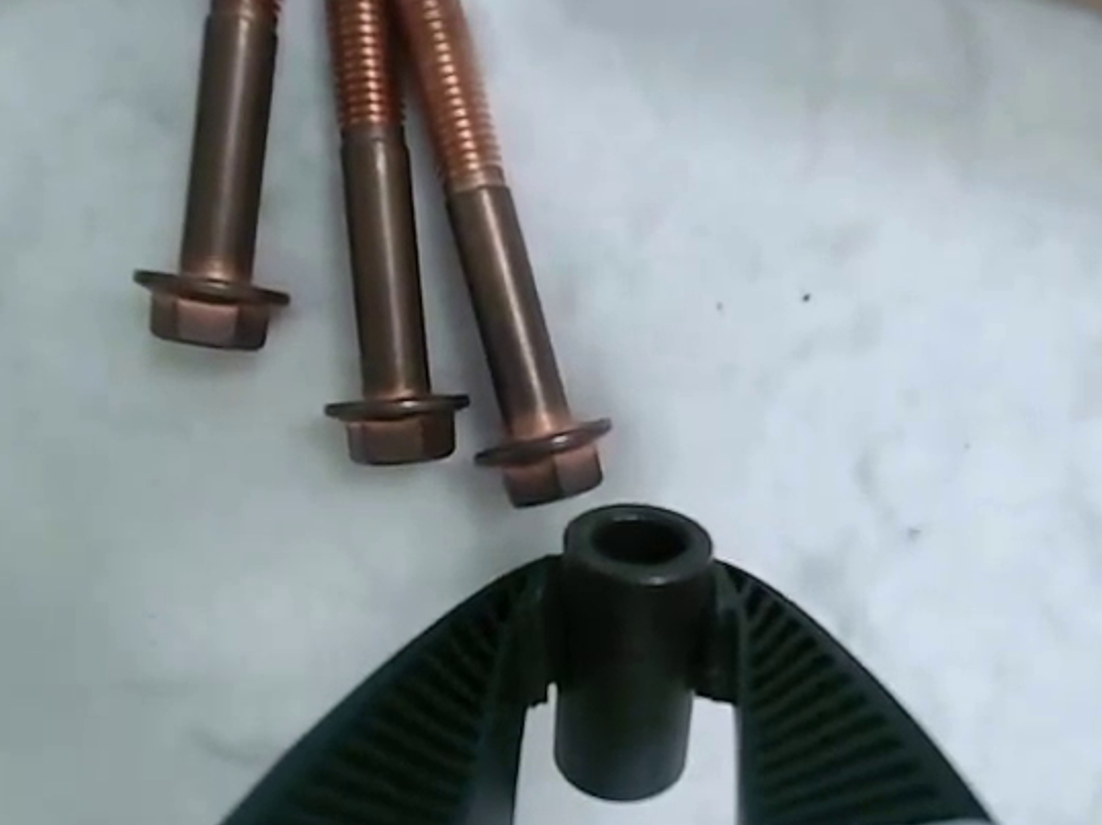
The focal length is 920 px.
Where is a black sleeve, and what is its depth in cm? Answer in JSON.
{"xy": [633, 672], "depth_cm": 11.6}
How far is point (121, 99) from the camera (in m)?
0.140
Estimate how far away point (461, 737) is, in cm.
9.5
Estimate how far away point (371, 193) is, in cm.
13.4
